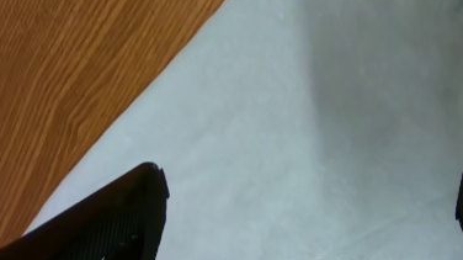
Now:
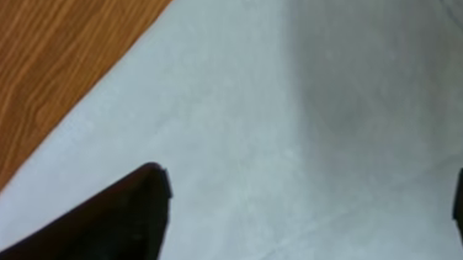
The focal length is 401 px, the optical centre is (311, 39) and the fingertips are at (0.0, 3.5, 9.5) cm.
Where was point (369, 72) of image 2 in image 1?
[398, 89]
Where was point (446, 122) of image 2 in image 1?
out of view
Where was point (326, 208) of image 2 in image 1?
[358, 224]
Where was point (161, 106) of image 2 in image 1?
[197, 120]
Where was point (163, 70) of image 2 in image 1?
[198, 86]
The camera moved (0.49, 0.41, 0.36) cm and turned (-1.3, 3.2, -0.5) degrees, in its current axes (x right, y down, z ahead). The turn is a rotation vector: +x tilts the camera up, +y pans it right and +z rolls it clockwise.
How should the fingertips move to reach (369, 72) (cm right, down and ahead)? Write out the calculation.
Same point in image 1: (398, 89)
Lens distortion: small
Corrected for the turn = (398, 89) rotated by (1.3, -3.2, 0.5) degrees = (374, 80)
Parallax in y = 80 − 72 = 8 px, too small to triangulate
Estimated depth ≈ 19.4 cm
Right of the camera = (x − centre x) × depth / focal length = (369 − 311) × 19.4 / 401 = 2.8 cm
Down from the camera = (y − centre y) × depth / focal length = (72 − 39) × 19.4 / 401 = 1.6 cm
From the fingertips = (right, down, depth) − fingertips = (2.8, 1.6, 19.4) − (0.0, 3.5, 9.5) = (2.8, -1.9, 9.9) cm
If I closed now, would that point be between the fingertips? no
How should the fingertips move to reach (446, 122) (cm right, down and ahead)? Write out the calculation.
Same point in image 1: out of view, so can't triangulate
Estimated depth ≈ 19.2 cm
Right of the camera = (x − centre x) × depth / focal length = (446 − 311) × 19.2 / 401 = 6.5 cm
Down from the camera = (y − centre y) × depth / focal length = (122 − 39) × 19.2 / 401 = 4.0 cm
From the fingertips = (right, down, depth) − fingertips = (6.5, 4.0, 19.2) − (0.0, 3.5, 9.5) = (6.5, 0.5, 9.7) cm
If I closed now, would that point be between the fingertips? no
